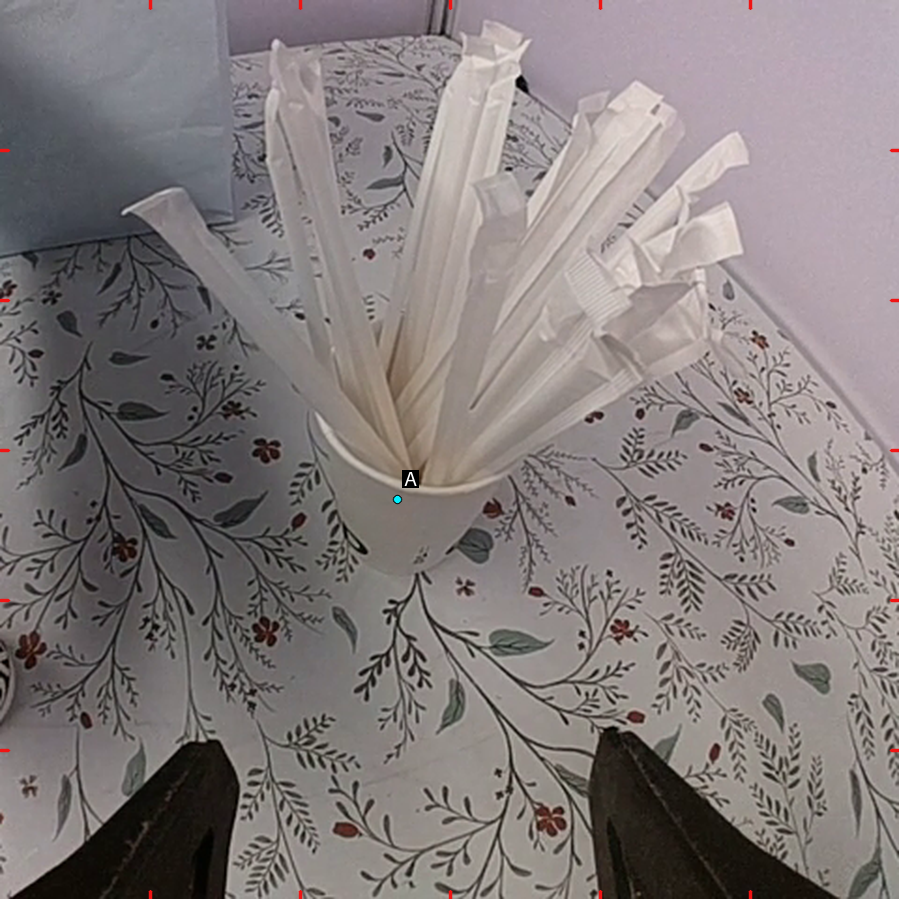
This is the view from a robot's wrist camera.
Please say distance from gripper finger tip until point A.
About 14.0 cm straight-line.
